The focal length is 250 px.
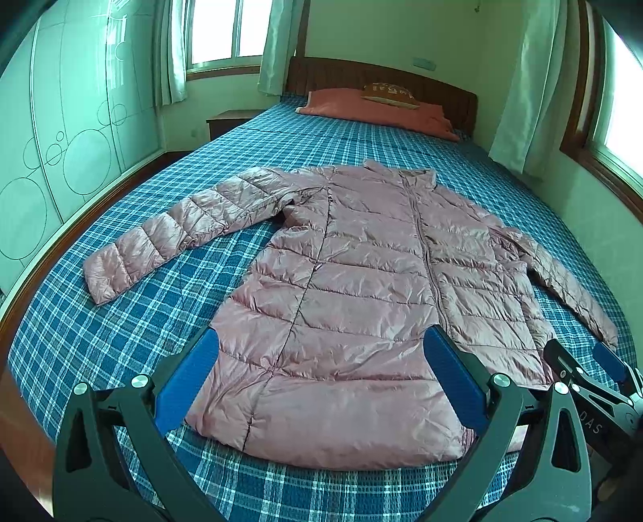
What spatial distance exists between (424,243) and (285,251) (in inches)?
8.41

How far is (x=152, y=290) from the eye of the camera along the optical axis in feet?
0.973

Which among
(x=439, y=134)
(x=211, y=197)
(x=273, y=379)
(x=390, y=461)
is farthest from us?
(x=439, y=134)

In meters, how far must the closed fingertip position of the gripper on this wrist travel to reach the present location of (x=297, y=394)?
0.100

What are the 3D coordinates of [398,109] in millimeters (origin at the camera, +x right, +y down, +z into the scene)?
(459, -921, 1247)

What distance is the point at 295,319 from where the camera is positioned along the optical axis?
0.820ft

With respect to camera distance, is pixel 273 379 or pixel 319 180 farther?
pixel 319 180

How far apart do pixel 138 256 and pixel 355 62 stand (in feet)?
6.163

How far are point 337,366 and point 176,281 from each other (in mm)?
255

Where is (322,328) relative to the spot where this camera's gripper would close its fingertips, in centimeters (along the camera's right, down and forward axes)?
(0.1, 3.2, 11.4)

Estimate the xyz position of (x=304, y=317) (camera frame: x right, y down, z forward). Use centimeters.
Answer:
(-1.8, 5.7, 25.3)

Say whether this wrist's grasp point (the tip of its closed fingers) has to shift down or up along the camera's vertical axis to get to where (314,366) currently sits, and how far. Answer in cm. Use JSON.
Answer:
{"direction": "down", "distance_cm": 5.9}

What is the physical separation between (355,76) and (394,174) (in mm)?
1427

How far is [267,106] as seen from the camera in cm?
170.9

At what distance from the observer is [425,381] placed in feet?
0.657

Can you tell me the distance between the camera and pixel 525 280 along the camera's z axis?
31.5 centimetres

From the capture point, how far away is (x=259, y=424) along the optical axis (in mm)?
168

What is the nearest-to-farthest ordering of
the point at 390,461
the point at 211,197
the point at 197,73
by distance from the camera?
the point at 390,461
the point at 211,197
the point at 197,73

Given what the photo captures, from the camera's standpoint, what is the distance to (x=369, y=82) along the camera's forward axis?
1449mm

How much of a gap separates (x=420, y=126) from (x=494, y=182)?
0.654 meters

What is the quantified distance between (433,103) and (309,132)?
3.986ft

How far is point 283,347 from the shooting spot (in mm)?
224

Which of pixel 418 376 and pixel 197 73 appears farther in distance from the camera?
pixel 197 73

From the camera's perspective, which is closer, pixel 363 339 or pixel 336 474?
pixel 336 474

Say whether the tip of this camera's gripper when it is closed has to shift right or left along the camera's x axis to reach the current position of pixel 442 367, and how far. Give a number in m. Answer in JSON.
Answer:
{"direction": "right", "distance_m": 0.051}

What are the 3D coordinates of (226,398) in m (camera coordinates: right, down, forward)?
(-0.082, 0.117, 0.180)

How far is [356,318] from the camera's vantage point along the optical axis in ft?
0.842
